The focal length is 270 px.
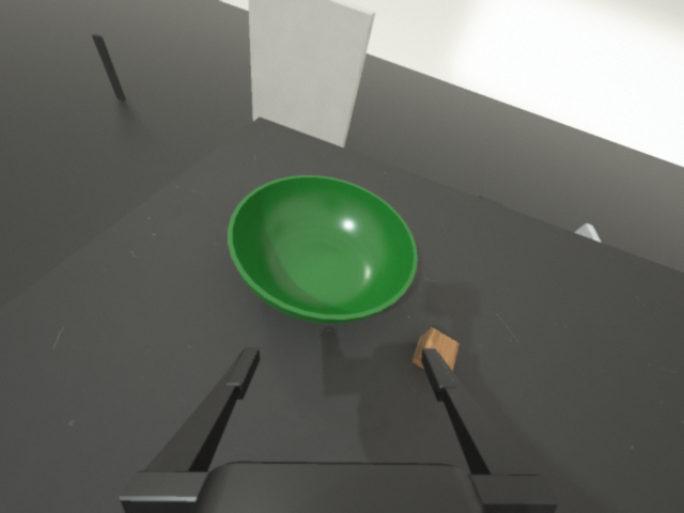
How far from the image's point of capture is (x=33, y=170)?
126.2 cm

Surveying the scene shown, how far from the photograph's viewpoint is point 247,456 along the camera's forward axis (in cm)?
15.1

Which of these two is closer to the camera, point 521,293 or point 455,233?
point 521,293

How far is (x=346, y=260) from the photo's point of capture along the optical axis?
252 mm

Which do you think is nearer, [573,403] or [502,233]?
[573,403]

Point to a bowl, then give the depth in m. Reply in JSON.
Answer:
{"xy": [322, 249], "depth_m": 0.254}

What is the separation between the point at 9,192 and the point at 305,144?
63.38 inches

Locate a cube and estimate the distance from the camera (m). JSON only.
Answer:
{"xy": [439, 343], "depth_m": 0.196}

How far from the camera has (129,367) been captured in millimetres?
166

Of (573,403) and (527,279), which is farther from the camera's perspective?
(527,279)

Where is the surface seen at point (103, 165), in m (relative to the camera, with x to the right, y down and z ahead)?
(-1.238, -0.474, 1.378)

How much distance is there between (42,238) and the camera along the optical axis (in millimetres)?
1062

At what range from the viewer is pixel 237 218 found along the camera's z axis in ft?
0.653

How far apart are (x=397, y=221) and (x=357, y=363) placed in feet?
0.406

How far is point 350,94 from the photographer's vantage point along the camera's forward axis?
1.469 metres

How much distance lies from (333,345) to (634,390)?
272mm

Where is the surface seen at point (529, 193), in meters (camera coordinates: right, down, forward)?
(1.552, -0.517, 2.200)

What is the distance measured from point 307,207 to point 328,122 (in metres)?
1.556

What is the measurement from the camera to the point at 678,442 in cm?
21.3
